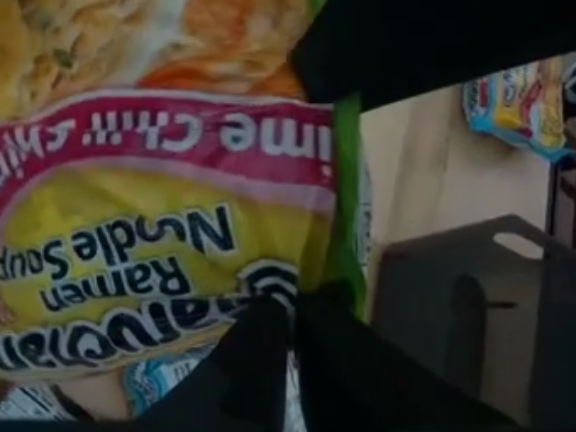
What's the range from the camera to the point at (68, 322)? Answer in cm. 10.8cm
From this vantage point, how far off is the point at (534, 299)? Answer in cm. 40.2cm
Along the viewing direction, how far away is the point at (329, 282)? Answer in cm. 10.6cm
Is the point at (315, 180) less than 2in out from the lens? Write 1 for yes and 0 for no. 0
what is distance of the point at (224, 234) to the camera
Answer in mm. 102mm
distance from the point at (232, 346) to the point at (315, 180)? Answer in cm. 3.9cm
